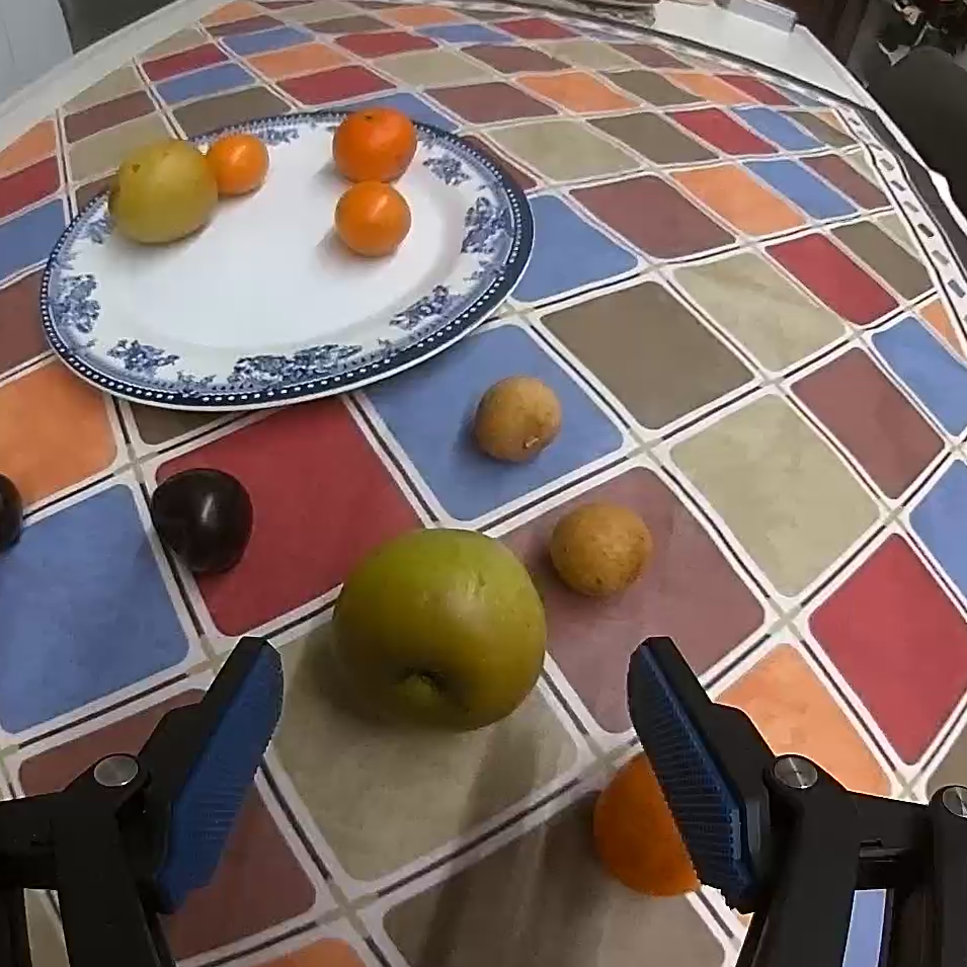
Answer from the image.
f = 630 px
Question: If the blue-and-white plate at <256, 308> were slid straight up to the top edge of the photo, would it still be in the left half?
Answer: yes

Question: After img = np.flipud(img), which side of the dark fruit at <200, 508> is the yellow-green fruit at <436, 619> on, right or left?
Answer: right

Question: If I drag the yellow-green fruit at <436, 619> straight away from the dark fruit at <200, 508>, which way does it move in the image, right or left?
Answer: right

